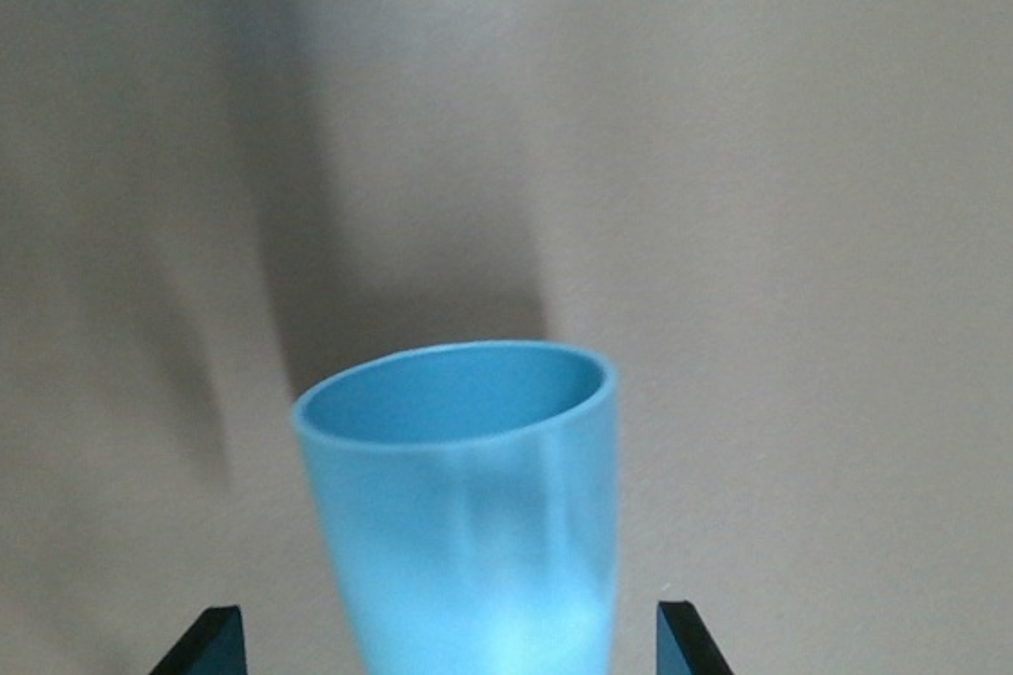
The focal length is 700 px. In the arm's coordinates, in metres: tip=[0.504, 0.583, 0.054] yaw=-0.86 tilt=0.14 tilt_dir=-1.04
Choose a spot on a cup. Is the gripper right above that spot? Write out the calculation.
Cup: at (469, 540)
Where the gripper would land: (452, 616)
Gap right in the picture ≈ 0.002 m
Gap up in the picture ≈ 0.027 m
Picture right, in the arm's axes = (cos(yaw), sin(yaw)) = (cos(-0.86), sin(-0.86)) = (0.652, -0.758)
Picture up, in the arm's axes = (-sin(yaw), cos(yaw)) = (0.758, 0.652)
Move = gap right · picture right + gap up · picture up = 0.002 · (0.652, -0.758) + 0.027 · (0.758, 0.652) = (0.022, 0.016) m
New position = tip + move = (0.504, 0.583) + (0.022, 0.016) = (0.526, 0.599) m
Distance to move = √(0.022² + 0.016²) = 0.027 m
Lined up (within 0.02 m)? 0.027 ≥ 0.02, so no
